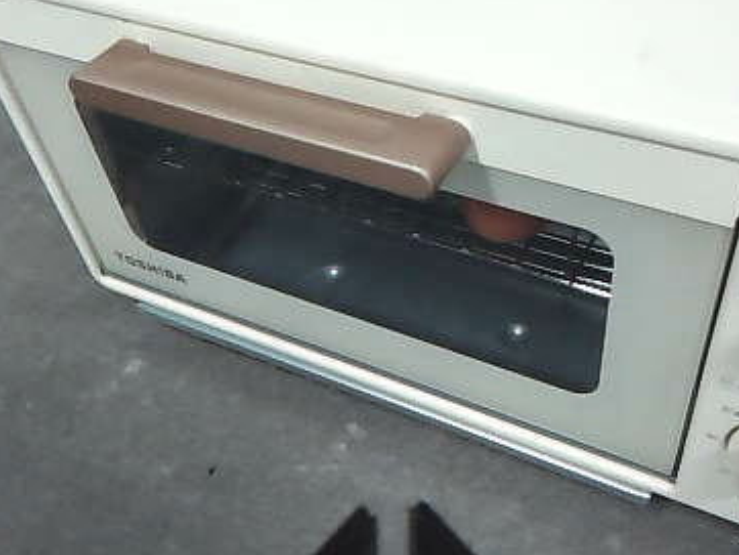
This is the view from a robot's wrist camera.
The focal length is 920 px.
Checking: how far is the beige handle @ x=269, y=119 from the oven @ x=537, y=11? 0.088 m.
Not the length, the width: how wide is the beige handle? 0.023 m.
